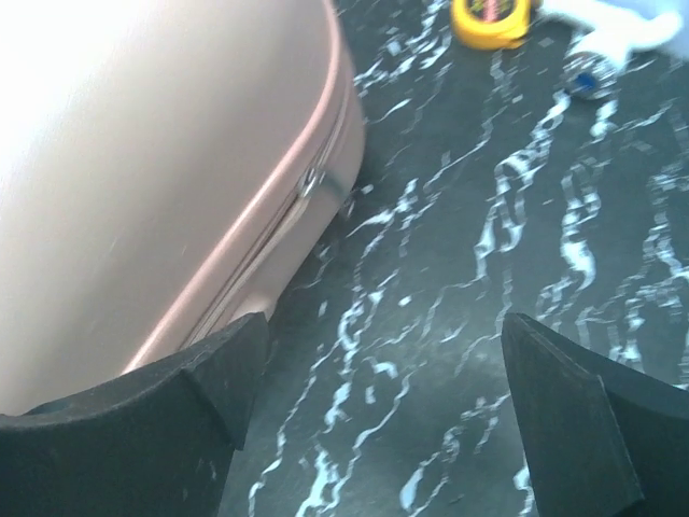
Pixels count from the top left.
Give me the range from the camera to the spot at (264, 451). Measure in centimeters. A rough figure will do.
32 cm
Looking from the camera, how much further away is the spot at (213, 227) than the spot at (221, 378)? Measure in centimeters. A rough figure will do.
11 cm
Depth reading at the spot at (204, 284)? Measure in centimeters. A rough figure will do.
22 cm
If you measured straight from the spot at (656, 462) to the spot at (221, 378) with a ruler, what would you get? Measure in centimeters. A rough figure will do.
9 cm
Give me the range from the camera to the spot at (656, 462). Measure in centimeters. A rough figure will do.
6 cm
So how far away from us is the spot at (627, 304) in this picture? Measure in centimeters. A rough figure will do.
29 cm
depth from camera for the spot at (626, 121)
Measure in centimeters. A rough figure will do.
32 cm
